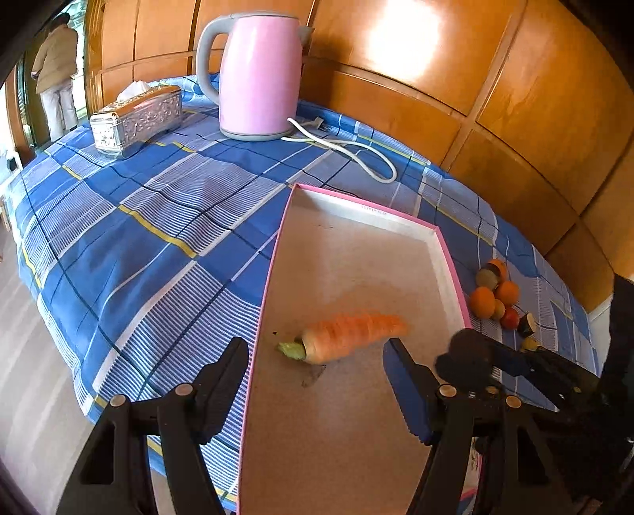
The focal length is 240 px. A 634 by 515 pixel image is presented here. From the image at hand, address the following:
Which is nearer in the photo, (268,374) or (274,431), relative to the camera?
(274,431)

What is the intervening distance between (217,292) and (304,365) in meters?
0.10

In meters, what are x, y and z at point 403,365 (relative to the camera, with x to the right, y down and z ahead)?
(0.036, 0.036, 0.089)

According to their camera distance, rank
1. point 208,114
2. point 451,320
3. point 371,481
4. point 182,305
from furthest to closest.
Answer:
point 208,114, point 451,320, point 182,305, point 371,481

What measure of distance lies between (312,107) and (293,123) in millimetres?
185

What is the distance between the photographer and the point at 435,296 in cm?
24.7

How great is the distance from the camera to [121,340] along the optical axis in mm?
140

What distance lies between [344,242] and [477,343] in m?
0.17

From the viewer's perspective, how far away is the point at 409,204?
0.35 meters

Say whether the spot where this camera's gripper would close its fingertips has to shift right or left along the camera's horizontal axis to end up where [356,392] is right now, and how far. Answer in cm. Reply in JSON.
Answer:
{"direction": "right", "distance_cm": 3.2}

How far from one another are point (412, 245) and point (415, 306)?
9.1 cm

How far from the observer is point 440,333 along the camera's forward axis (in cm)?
21.9

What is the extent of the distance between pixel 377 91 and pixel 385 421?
1.821 ft

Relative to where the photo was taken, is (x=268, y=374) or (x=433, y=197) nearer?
(x=268, y=374)

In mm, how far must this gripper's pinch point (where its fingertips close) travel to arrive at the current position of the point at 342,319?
45

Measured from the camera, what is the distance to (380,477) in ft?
0.43

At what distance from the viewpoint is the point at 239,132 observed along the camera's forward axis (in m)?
0.35

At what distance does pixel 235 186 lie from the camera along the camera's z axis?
283 millimetres

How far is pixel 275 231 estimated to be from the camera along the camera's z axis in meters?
0.25

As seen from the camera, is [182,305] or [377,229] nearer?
[182,305]

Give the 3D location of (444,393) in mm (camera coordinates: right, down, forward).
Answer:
(46, 42, 70)

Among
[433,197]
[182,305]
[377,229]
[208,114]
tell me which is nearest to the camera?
[182,305]

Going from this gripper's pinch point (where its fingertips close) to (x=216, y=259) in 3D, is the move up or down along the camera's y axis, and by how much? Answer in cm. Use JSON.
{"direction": "up", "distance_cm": 5.0}

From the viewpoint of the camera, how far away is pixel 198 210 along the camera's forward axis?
24.0 cm

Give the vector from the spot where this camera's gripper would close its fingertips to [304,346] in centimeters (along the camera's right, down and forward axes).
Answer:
(-0.7, 1.1, 2.5)

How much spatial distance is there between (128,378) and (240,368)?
0.12 m

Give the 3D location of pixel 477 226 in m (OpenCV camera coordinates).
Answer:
(0.302, -0.091, 0.373)
